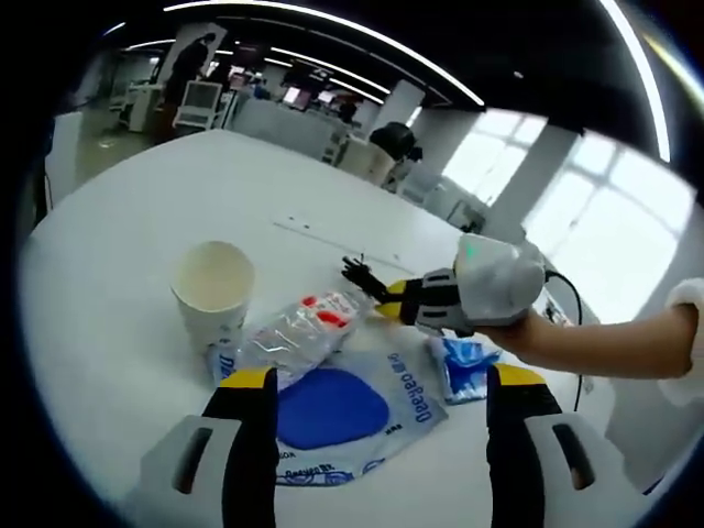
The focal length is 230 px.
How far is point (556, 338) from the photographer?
0.176 m

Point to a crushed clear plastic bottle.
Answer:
[297, 330]

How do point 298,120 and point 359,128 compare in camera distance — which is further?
point 359,128

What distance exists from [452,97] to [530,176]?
10.036ft

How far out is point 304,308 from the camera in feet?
0.621

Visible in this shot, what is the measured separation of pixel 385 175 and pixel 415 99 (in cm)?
363.1

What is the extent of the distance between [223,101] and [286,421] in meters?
3.231

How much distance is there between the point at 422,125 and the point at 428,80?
5.769ft

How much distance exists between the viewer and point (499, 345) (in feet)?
0.685

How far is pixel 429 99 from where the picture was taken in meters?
4.685

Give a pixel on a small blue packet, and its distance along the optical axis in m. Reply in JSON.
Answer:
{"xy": [468, 369], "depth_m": 0.288}

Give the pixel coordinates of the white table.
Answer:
[121,209]

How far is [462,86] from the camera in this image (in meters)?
2.871

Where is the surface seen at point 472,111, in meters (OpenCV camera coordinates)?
(2.017, -3.264, 3.700)

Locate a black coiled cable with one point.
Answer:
[358, 273]

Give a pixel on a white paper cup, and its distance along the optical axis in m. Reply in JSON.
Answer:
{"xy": [212, 288], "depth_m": 0.133}

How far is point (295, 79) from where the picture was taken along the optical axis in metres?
2.221

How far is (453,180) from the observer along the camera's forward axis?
12.667ft

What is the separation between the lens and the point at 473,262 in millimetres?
177

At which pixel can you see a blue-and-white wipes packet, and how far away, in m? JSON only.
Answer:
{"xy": [330, 407], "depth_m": 0.176}

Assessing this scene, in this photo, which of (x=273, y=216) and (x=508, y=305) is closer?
(x=508, y=305)

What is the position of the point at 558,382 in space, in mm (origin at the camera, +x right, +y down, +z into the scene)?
(505, 308, 438)

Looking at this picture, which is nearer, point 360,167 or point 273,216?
point 273,216
